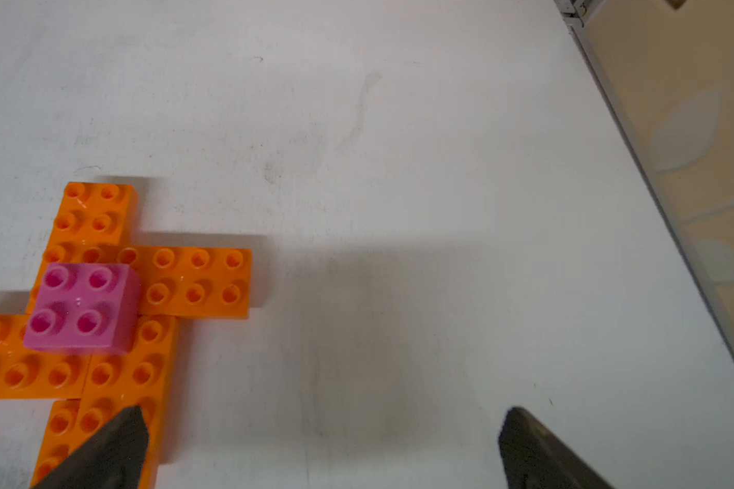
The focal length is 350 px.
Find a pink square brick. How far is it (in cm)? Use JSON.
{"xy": [84, 317], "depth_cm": 14.5}
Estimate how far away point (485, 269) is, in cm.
21.6
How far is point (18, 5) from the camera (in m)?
0.265
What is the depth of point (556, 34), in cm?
33.6
